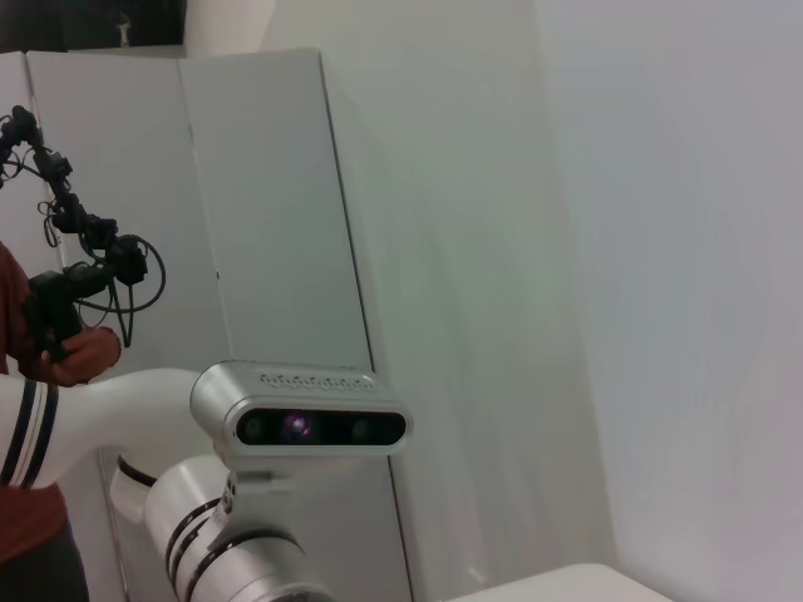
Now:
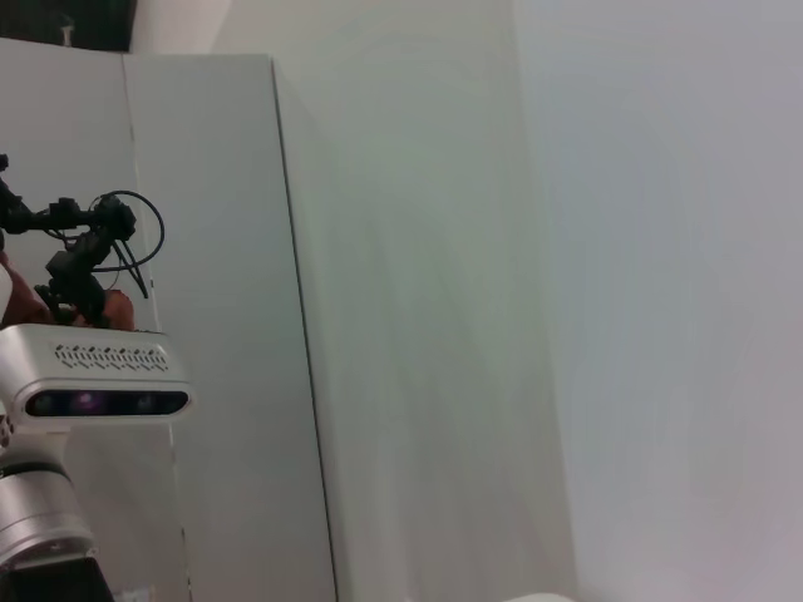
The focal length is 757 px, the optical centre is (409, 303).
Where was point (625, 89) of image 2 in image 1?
[640, 96]
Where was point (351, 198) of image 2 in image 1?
[399, 188]
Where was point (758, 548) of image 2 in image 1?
[773, 521]
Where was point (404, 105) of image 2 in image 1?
[445, 99]
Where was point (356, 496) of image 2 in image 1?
[418, 471]
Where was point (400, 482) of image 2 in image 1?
[458, 458]
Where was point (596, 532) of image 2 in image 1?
[633, 506]
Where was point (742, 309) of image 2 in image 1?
[751, 302]
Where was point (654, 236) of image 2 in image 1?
[672, 233]
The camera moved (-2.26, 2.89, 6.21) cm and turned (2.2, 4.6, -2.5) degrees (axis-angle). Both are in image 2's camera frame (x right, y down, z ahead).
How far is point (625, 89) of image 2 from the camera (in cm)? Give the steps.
Match in image 1: (640, 96)
Lens distortion: small
Corrected for the turn = (640, 96) rotated by (-2.2, -4.6, 2.5) degrees = (581, 140)
Parallax in y = 140 - 89 = 51 px
Pixels from centre = 140 - 303 = -163 px
Depth = (focal length × move down - pixels from centre × move ahead) / parallax = (757 × 2.89 - (-163) × 6.21) / 51 = (2187.73 - (-1012.23)) / 51 = 3199.96 / 51 = 62.7 cm
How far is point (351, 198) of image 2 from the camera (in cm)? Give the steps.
Match in image 1: (399, 188)
Lens distortion: small
Corrected for the turn = (399, 188) rotated by (-2.2, -4.6, 2.5) degrees = (343, 216)
Parallax in y = 216 - 198 = 18 px
Pixels from centre = 216 - 303 = -87 px
Depth = (focal length × move down - pixels from centre × move ahead) / parallax = (757 × 2.89 - (-87) × 6.21) / 18 = (2187.73 - (-540.27)) / 18 = 2728 / 18 = 151.6 cm
